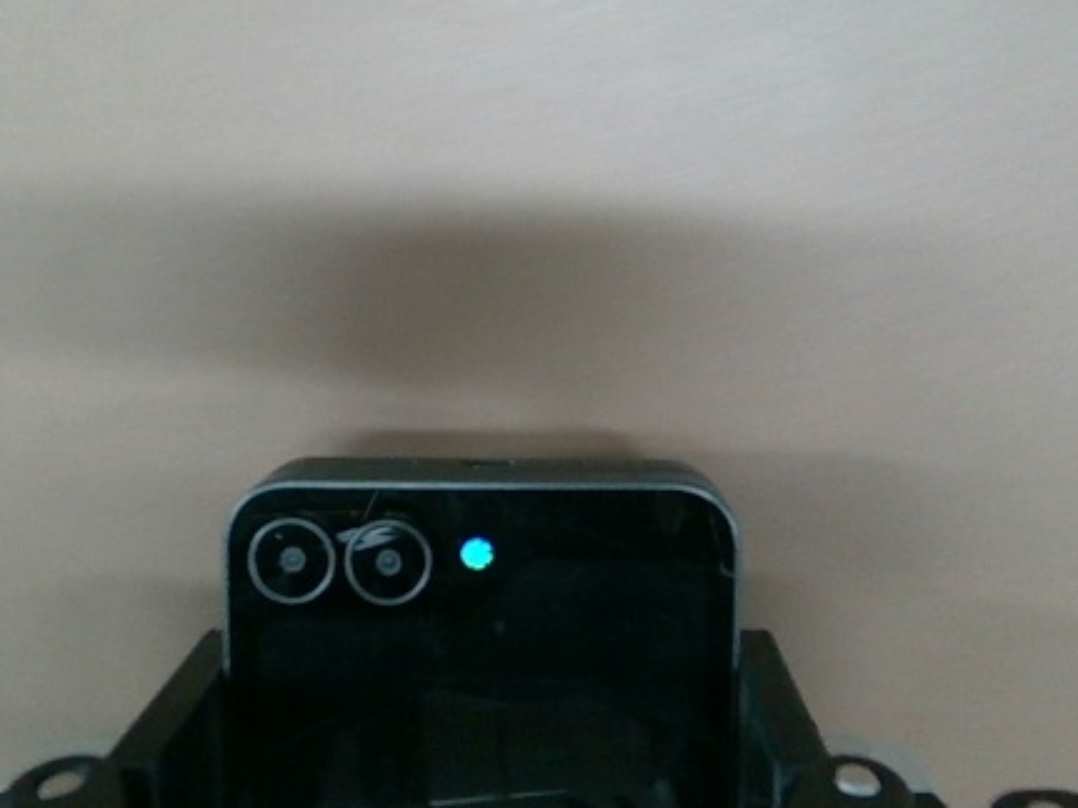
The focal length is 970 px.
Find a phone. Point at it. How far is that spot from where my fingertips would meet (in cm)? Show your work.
Where the fingertips would meet: pixel (487, 667), depth ≈ 16.4 cm
Phone: pixel (481, 654), depth ≈ 13.2 cm
Ahead = object depth − fingertip depth = 13.2 − 16.4 = -3.2 cm
Right of the fingertips ≈ 0.1 cm
Down from the fingertips ≈ -1.4 cm
Straight-line distance = √(ahead² + right² + down²) = √((-3.2)² + 0.1² + (-1.4)²) = 3.5 cm
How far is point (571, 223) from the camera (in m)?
0.17
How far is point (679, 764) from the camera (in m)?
0.13
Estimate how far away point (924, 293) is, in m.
0.17
